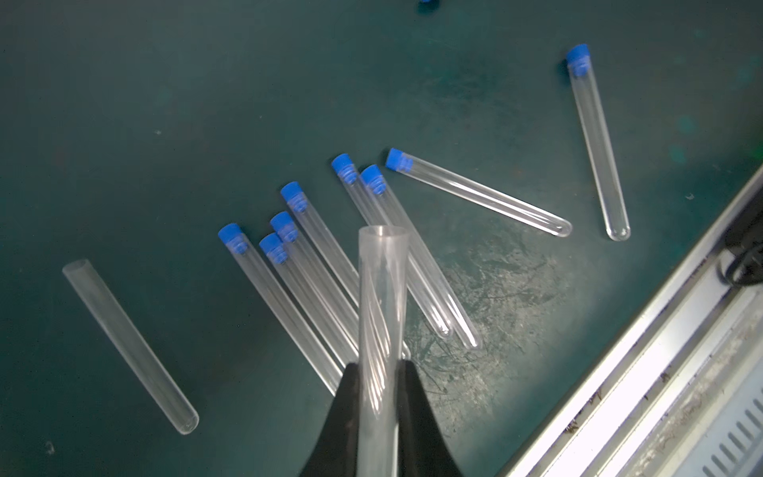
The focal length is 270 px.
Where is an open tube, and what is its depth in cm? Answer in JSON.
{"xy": [130, 346], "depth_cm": 19.9}
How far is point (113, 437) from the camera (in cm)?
19.3
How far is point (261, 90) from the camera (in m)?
0.224
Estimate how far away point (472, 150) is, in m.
0.225
